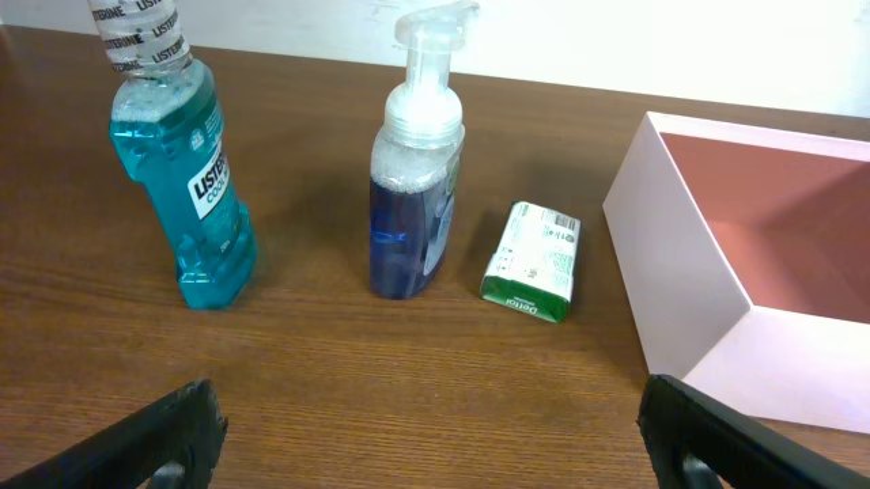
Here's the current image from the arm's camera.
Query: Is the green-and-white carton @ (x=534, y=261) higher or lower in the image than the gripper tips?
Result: higher
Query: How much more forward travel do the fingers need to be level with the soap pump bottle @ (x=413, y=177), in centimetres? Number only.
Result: 15.5
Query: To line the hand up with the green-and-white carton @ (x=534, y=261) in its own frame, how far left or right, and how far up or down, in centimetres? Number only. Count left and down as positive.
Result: (-6.7, 7.0)
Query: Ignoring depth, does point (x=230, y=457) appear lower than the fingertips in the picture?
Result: yes
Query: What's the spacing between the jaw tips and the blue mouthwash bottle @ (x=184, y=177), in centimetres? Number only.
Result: 18.5
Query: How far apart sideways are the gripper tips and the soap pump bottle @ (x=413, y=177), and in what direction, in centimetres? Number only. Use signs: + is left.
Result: 1.2
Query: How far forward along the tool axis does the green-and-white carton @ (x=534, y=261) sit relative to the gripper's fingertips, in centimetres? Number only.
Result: 19.5
